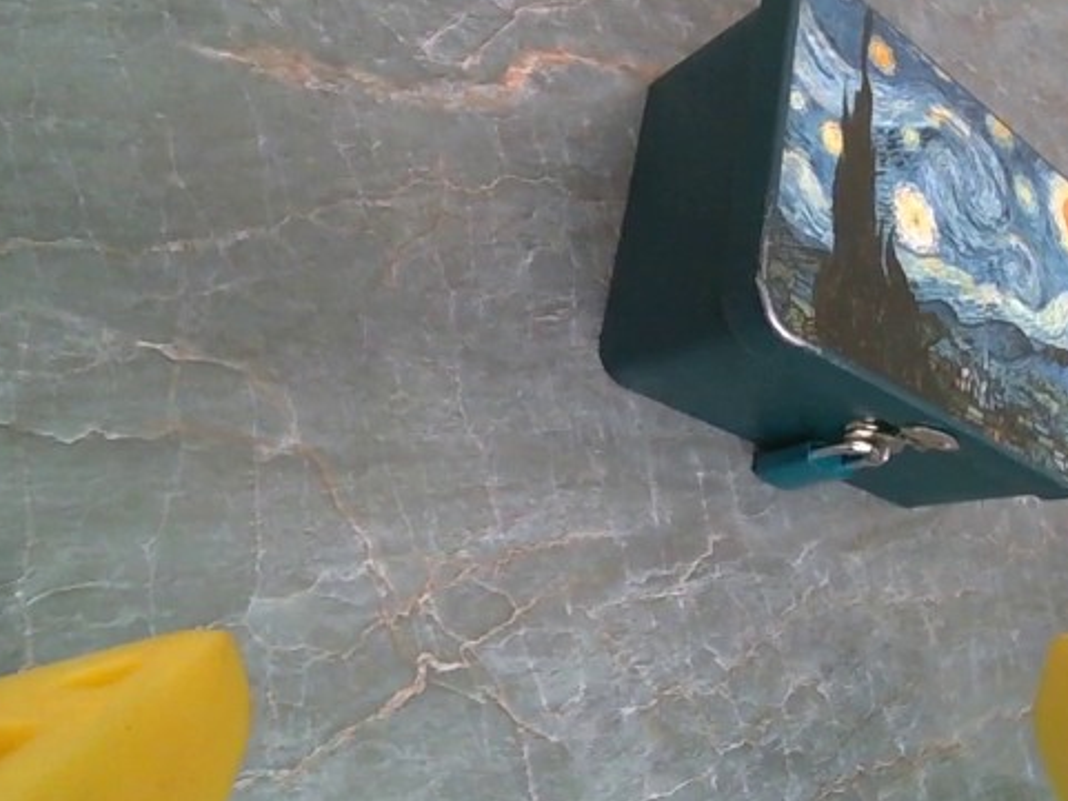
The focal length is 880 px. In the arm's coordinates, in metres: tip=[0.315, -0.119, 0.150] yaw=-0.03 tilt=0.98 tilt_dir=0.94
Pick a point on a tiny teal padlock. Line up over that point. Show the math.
Tiny teal padlock: pixel (858, 451)
Where the gripper would land: (251, 649)
Gap right in the image ≈ 0.169 m
Gap up in the image ≈ 0.058 m
Image right, in the arm's axes = (cos(yaw), sin(yaw)) = (cos(-0.03), sin(-0.03)) = (1.000, -0.030)
Image up, in the arm's axes = (-sin(yaw), cos(yaw)) = (0.030, 1.000)
Move = gap right × image right + gap up × image up = 0.169 × (1.000, -0.030) + 0.058 × (0.030, 1.000) = (0.171, 0.053) m
New position = tip + move = (0.315, -0.119) + (0.171, 0.053) = (0.486, -0.066) m
Distance to move = √(0.171² + 0.053²) = 0.179 m
Lined up already (within 0.02 m)? 0.179 ≥ 0.02, so no
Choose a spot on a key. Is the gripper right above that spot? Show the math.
Key: pixel (922, 440)
Where the gripper would land: (251, 649)
Gap right in the image ≈ 0.173 m
Gap up in the image ≈ 0.058 m
Image right, in the arm's axes = (cos(yaw), sin(yaw)) = (cos(-0.03), sin(-0.03)) = (1.000, -0.030)
Image up, in the arm's axes = (-sin(yaw), cos(yaw)) = (0.030, 1.000)
Move = gap right × image right + gap up × image up = 0.173 × (1.000, -0.030) + 0.058 × (0.030, 1.000) = (0.175, 0.053) m
New position = tip + move = (0.315, -0.119) + (0.175, 0.053) = (0.490, -0.066) m
Distance to move = √(0.175² + 0.053²) = 0.183 m
Lined up (within 0.02 m)? 0.183 ≥ 0.02, so no
